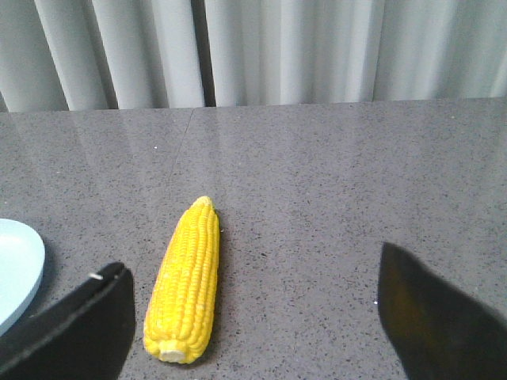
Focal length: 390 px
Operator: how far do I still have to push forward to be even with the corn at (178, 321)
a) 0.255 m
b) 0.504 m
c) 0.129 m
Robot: c
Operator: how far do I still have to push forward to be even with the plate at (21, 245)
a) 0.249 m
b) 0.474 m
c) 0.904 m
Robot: a
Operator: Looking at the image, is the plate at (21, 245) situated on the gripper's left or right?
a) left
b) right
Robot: a
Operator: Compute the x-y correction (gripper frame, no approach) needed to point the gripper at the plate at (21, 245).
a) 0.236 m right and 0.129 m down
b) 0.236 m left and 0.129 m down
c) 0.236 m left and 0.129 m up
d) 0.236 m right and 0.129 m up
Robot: b
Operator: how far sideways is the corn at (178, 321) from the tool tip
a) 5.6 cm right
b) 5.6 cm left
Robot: b
